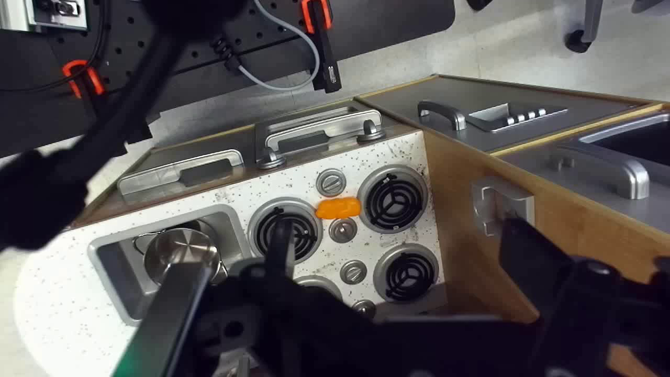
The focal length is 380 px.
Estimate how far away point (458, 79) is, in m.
0.982
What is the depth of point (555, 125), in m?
0.498
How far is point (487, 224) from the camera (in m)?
0.446
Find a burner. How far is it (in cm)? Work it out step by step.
Location: (394, 189)
Endpoints: (359, 198), (426, 198)
Span in the image = 426 - 359 = 67 px
Actual span ≈ 11.8 cm
Depth = focal length * actual span / span in the image = 380 * 11.8 / 67 = 66.9 cm
